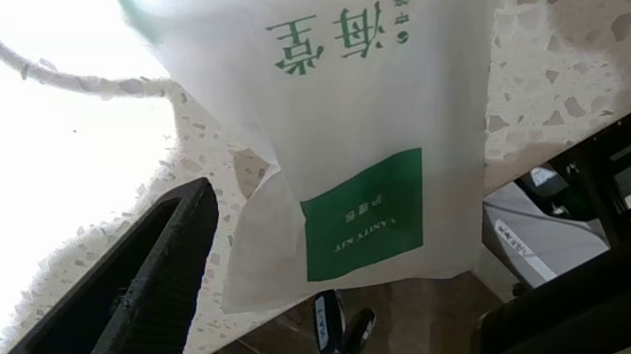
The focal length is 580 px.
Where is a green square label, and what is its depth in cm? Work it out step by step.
Pixel: (367, 213)
Opposite edges: (305, 238), (422, 195)
Size in pixels = √((422 − 305)² + (238 − 195)²) = 125 px
True size ≈ 2.8 cm
Depth = focal length × true size / size in pixels = 580 × 2.8 / 125 = 13.0 cm
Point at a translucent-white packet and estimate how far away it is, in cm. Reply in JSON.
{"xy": [323, 41], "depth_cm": 10.0}
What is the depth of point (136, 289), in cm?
8.6
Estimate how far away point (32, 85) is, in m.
0.13
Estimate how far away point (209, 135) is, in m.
0.14
